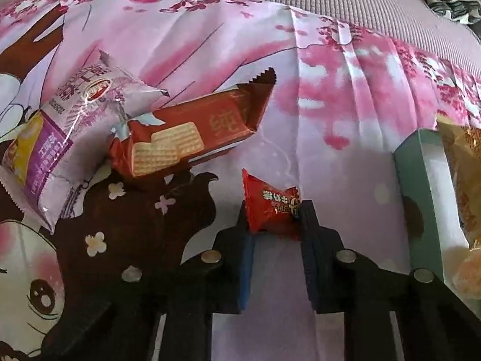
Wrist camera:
<question>How wide does the wafer packet @ x=187, y=137 measure? No need to be exact. Answer in a sentence.</question>
<answer>The breadth of the wafer packet @ x=187, y=137 is about 25 millimetres.</answer>
<question>distance from camera to the purple-and-white snack bag? No need to be exact. Answer in a sentence.</question>
<answer>The purple-and-white snack bag has a depth from the camera of 90 millimetres.</answer>
<question>The small red candy packet @ x=272, y=205 from the wafer packet @ x=187, y=137, distance? No need to be exact. Answer in a sentence.</question>
<answer>The small red candy packet @ x=272, y=205 and the wafer packet @ x=187, y=137 sit about 46 millimetres from each other.</answer>
<question>Give me the range from the camera to the cartoon-print pink cloth. No need to be exact. Answer in a sentence.</question>
<answer>From where the picture was taken, the cartoon-print pink cloth is about 179 millimetres away.</answer>
